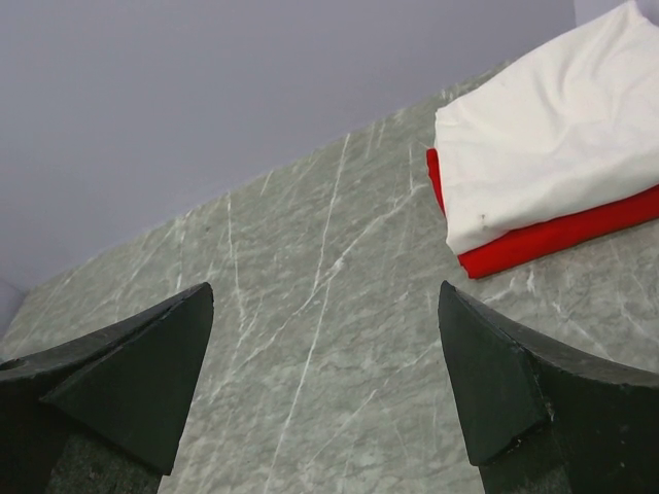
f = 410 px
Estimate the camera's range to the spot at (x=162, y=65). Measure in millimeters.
581 millimeters.
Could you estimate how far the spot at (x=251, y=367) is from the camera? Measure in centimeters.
45.5 centimeters.
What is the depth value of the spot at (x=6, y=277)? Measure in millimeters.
878 millimeters.
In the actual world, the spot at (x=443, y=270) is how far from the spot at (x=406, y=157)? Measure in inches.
8.1 inches.
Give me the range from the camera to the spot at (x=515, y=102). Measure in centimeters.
42.2 centimeters.
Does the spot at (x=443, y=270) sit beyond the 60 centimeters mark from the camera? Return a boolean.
False
